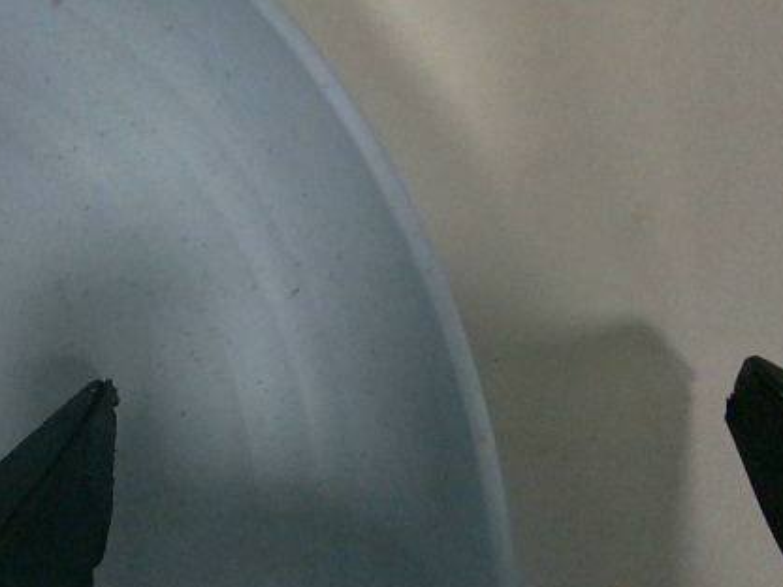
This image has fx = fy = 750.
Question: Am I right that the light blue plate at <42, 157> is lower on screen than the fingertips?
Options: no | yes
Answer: no

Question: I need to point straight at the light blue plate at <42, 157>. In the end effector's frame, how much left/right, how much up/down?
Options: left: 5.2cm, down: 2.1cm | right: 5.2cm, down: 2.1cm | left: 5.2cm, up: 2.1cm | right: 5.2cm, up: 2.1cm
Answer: left: 5.2cm, up: 2.1cm

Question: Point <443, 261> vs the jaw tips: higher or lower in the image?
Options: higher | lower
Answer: higher

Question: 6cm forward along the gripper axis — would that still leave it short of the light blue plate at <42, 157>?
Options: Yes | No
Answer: No

